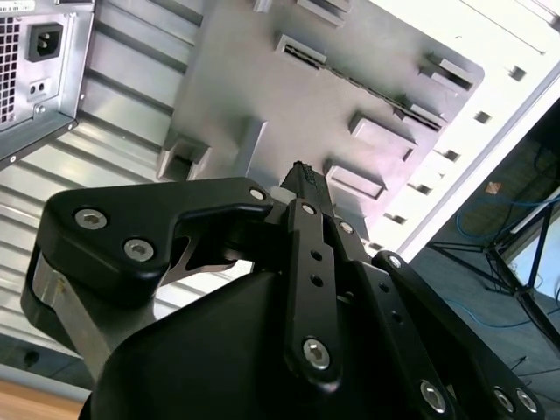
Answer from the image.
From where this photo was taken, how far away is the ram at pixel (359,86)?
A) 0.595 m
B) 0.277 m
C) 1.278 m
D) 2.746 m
B
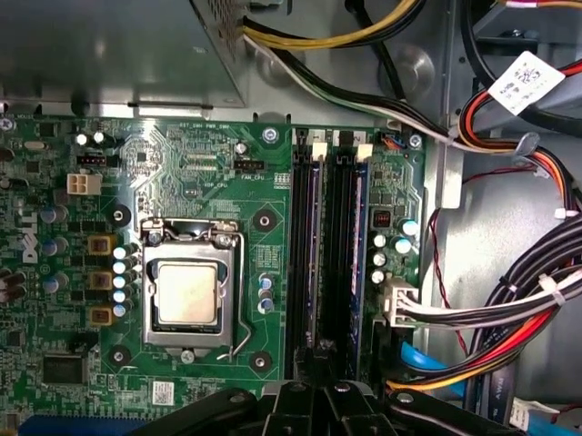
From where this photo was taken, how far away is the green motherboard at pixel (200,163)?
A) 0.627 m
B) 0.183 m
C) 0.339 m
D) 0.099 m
B
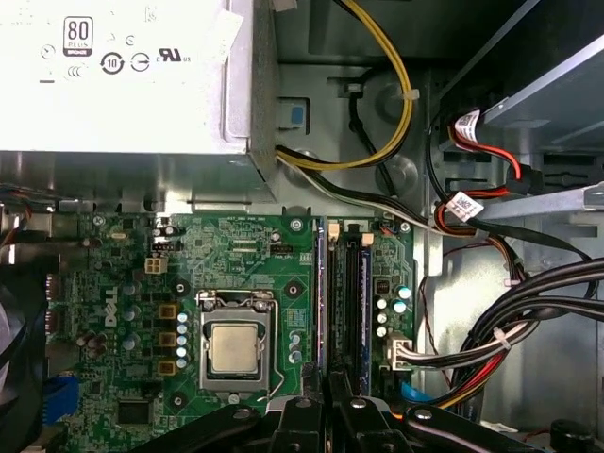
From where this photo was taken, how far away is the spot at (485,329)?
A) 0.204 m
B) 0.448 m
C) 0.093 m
A
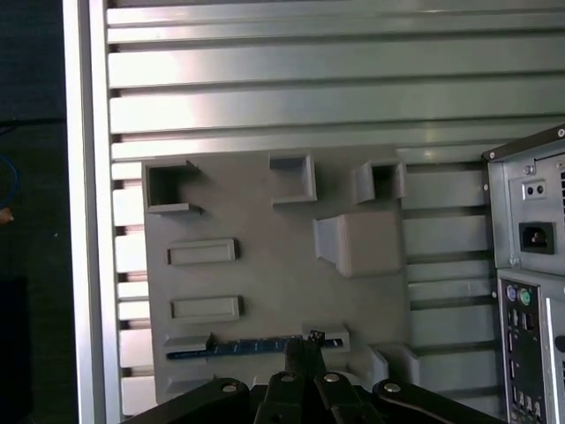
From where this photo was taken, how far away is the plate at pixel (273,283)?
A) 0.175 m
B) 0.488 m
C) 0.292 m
C
